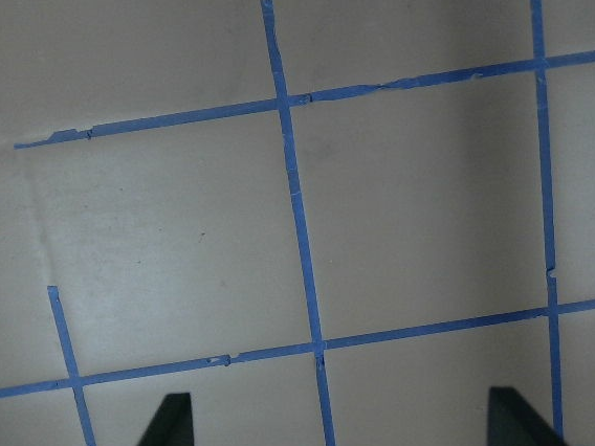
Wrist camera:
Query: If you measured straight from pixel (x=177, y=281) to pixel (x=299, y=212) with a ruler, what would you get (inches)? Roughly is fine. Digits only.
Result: 5
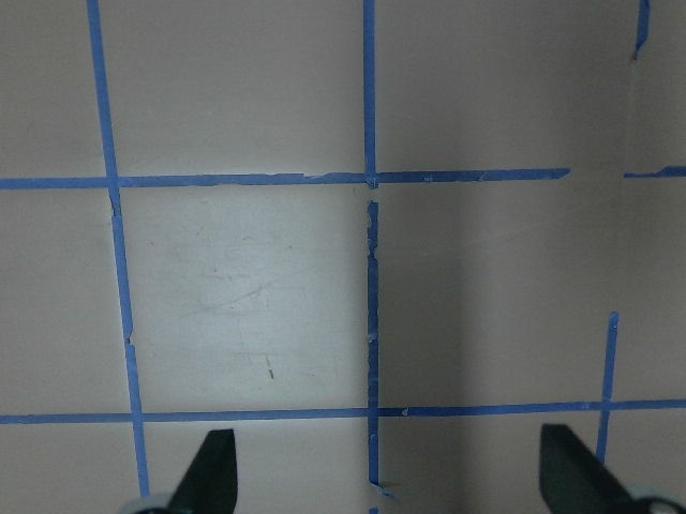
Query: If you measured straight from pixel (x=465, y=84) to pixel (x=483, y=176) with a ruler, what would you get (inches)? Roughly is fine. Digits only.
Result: 3
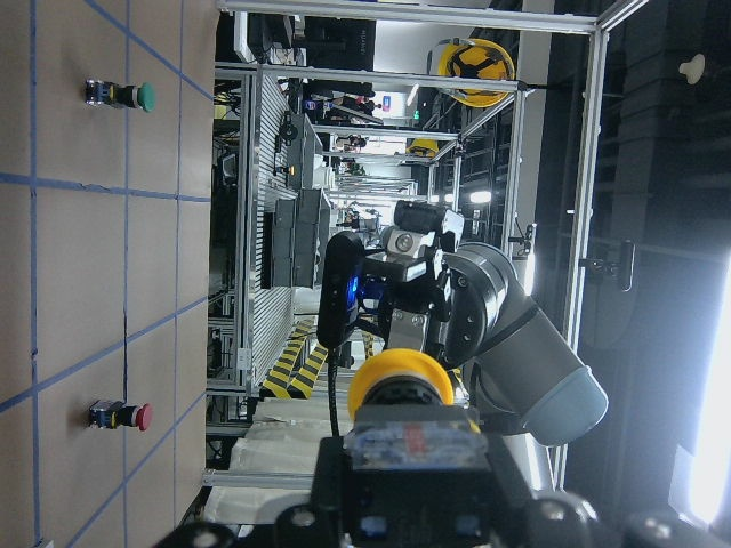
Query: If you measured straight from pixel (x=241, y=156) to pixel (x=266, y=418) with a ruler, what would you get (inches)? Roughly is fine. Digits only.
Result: 40
